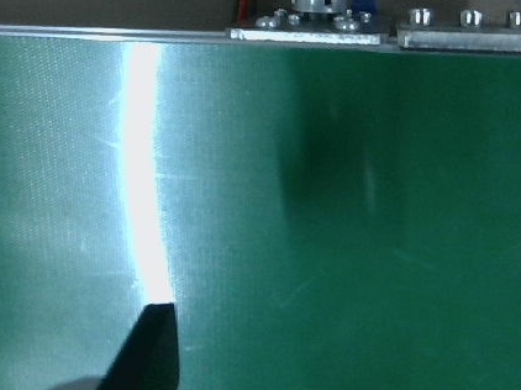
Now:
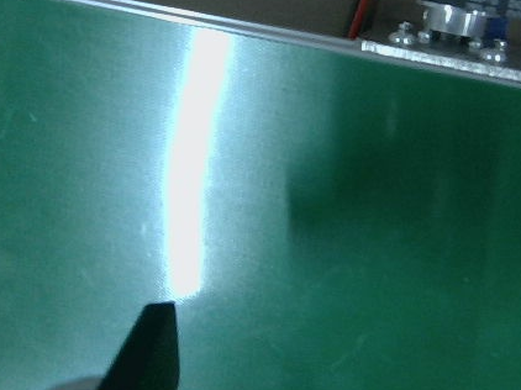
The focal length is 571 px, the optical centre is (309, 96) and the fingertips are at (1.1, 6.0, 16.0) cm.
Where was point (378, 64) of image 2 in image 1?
[247, 49]
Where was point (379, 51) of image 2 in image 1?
[246, 36]
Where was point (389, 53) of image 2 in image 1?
[255, 37]
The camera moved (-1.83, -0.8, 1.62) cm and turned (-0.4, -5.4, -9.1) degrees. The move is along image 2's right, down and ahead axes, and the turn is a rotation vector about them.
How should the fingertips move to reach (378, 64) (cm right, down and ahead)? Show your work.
Same point in image 1: (247, 49)
Lens distortion: small
Corrected for the turn = (247, 49) rotated by (0.4, 5.4, 9.1) degrees = (309, 40)
Shift in x = 309 - 378 = -69 px
Pixels from centre = 309 - 309 = 0 px
Depth = (focal length * move right - pixels from centre * move ahead) / shift = (571 * (-1.83) - 0 * 1.62) / (-69) = (-1044.93 - 0) / (-69) = -1044.93 / (-69) = 15.1 cm
Right of the camera = (x - centre x) * depth / focal length = (378 - 309) * 15.1 / 571 = 1.8 cm
Down from the camera = (y - centre y) * depth / focal length = (64 - 96) * 15.1 / 571 = -0.8 cm
From the fingertips = (right, down, depth) - fingertips = (1.8, -0.8, 15.1) - (1.1, 6.0, 16.0) = (0.7, -6.8, -0.9) cm
Between the fingers? no
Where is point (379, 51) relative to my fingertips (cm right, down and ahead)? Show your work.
Same point in image 1: (246, 36)
Lens distortion: small
Corrected for the turn = (246, 36) rotated by (0.4, 5.4, 9.1) degrees = (310, 27)
Shift in x = 310 - 379 = -69 px
Pixels from centre = 310 - 309 = 1 px
Depth = (focal length * move right - pixels from centre * move ahead) / shift = (571 * (-1.83) - 1 * 1.62) / (-69) = (-1044.93 - 1.62) / (-69) = -1046.55 / (-69) = 15.2 cm
Right of the camera = (x - centre x) * depth / focal length = (379 - 309) * 15.2 / 571 = 1.9 cm
Down from the camera = (y - centre y) * depth / focal length = (51 - 96) * 15.2 / 571 = -1.2 cm
From the fingertips = (right, down, depth) - fingertips = (1.9, -1.2, 15.2) - (1.1, 6.0, 16.0) = (0.8, -7.2, -0.8) cm
Between the fingers? no
